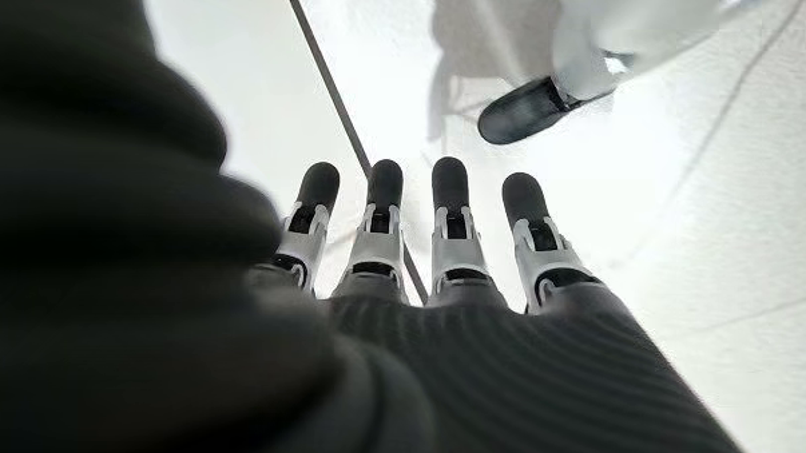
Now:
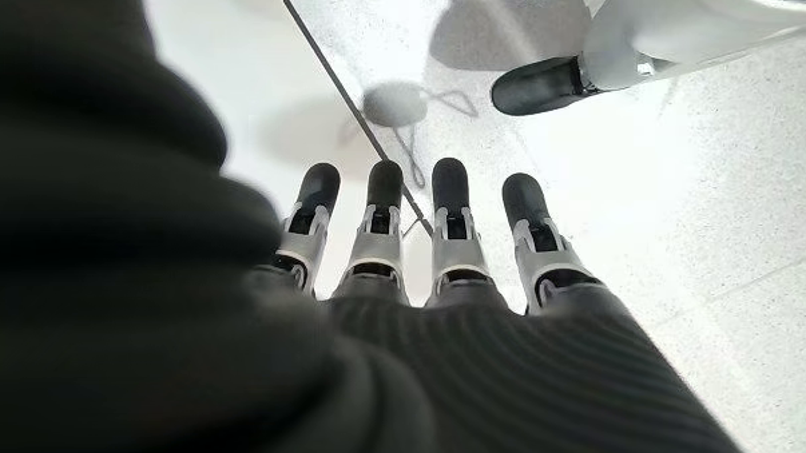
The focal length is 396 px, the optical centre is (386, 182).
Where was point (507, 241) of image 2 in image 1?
hidden
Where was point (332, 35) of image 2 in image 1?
[328, 24]
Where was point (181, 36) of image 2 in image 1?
out of view
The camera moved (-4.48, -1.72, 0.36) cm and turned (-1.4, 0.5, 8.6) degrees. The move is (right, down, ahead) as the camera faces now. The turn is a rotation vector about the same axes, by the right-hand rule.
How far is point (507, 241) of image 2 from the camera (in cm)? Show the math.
In image 1: hidden, so can't triangulate
Depth ≈ 53.1 cm
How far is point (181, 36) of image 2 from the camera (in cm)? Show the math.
In image 1: out of view, so can't triangulate
Depth ≈ 28.9 cm
